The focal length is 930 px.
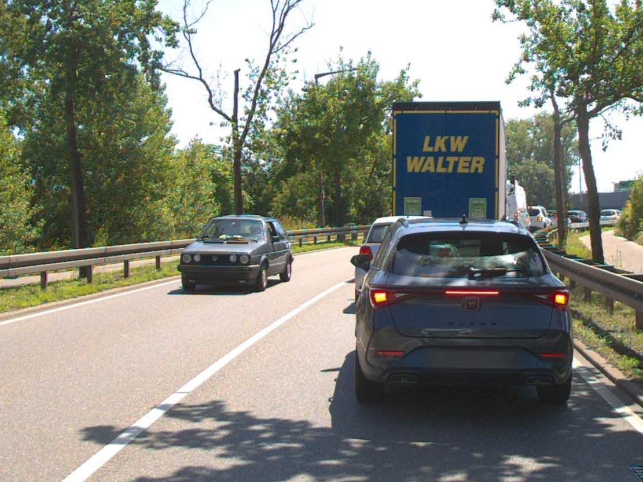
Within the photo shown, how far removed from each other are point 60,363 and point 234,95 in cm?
2331

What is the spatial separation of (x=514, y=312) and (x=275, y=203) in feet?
177

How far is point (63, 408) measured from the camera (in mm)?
7456

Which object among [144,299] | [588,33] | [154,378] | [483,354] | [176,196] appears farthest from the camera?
[176,196]

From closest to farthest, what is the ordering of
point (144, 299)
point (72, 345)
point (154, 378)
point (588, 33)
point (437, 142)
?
point (154, 378) → point (72, 345) → point (144, 299) → point (588, 33) → point (437, 142)

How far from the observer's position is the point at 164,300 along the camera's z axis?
53.6 feet

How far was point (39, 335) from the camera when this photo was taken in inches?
462

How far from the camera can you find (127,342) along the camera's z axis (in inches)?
433

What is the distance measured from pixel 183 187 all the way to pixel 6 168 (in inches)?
477

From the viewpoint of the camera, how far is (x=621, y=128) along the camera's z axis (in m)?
29.3

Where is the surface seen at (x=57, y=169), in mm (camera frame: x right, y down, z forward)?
(-9140, -2384, 32827)

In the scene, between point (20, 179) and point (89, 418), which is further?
point (20, 179)

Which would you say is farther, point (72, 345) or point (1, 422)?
point (72, 345)

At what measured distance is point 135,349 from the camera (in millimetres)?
10484

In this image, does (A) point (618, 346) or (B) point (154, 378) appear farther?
(A) point (618, 346)

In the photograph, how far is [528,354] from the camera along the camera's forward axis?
660 centimetres

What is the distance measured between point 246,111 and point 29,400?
24.2 m

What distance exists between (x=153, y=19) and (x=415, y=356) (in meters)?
16.4

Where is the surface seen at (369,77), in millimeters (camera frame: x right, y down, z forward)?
(2187, -7109, 42319)

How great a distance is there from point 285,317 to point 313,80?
3085 centimetres

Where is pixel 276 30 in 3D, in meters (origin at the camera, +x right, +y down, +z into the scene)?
(-1.50, -6.76, 31.39)

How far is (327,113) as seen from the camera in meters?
41.2

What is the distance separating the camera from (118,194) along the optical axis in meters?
32.7
